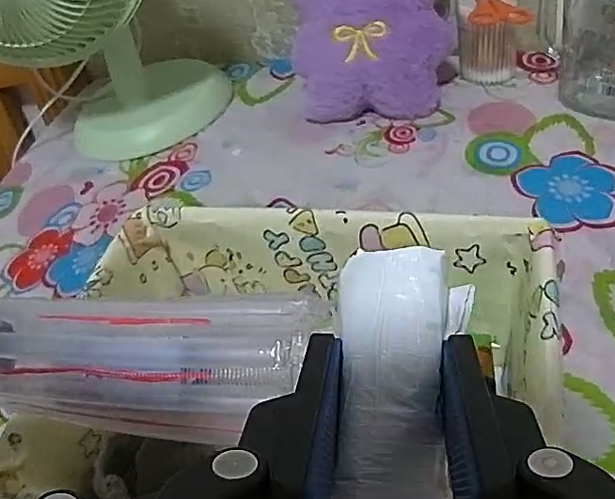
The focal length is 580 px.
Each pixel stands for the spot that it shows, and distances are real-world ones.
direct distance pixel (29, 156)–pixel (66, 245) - 19.2 centimetres.
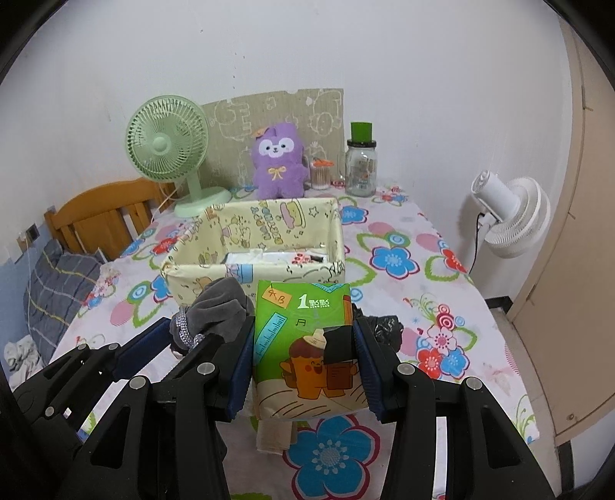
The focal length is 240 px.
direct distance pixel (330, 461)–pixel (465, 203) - 87.7 centimetres.
